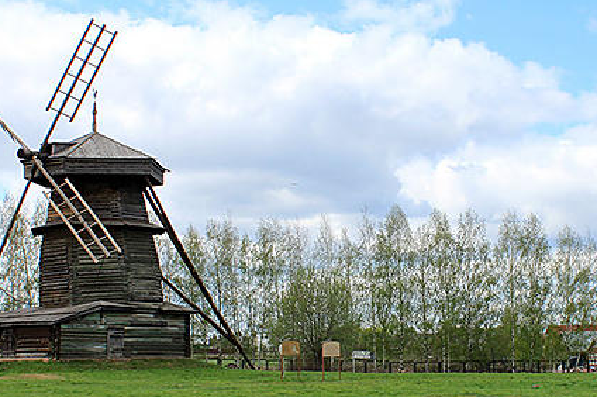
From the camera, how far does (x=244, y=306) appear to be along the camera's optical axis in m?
76.2

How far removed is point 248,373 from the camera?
145 feet

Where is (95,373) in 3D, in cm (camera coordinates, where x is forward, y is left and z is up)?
(4057, 900, -786)

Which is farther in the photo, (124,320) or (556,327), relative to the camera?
(556,327)

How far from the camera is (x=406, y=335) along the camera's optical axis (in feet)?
237

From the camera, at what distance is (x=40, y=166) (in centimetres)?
4720

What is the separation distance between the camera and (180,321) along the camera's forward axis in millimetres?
47886

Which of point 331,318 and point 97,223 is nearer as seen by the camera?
point 97,223

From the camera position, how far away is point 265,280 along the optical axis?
251 ft

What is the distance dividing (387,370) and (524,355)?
1457 cm

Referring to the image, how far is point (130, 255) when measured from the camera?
47.4 meters

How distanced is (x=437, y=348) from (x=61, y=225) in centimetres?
3528

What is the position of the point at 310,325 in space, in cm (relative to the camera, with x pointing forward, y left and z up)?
(7255, -100, -1043)

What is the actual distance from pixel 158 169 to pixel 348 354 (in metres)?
30.7

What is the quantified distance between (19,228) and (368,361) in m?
28.7

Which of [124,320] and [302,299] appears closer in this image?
[124,320]

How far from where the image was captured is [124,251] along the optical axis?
155ft

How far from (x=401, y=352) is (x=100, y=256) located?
33.3 meters

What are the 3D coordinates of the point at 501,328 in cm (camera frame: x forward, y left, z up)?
(7119, -1663, -1067)

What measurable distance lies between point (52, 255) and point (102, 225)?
4451mm

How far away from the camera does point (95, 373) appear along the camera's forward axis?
40570 millimetres
